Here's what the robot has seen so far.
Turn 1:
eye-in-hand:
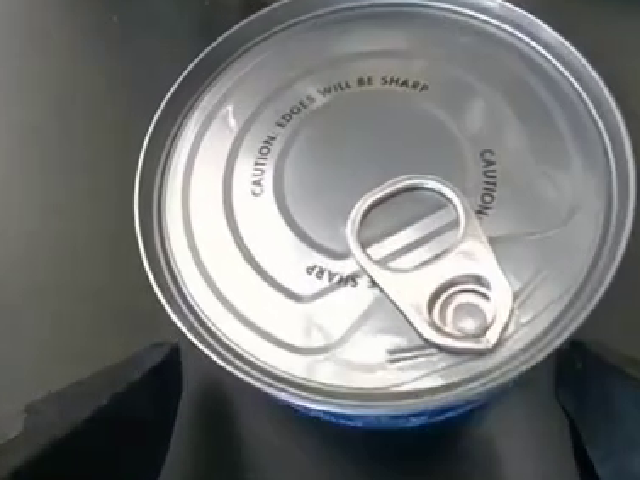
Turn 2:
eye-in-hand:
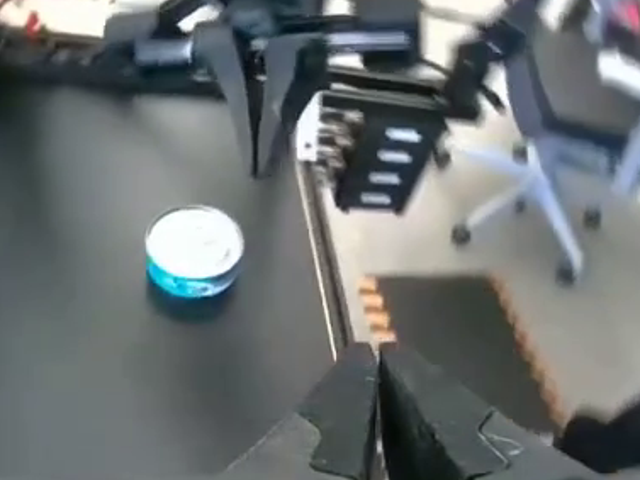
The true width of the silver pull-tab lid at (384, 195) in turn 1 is 21 millimetres.
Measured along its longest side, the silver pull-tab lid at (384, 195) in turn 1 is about 34 millimetres.
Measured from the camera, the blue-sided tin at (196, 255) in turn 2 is 482 millimetres away.
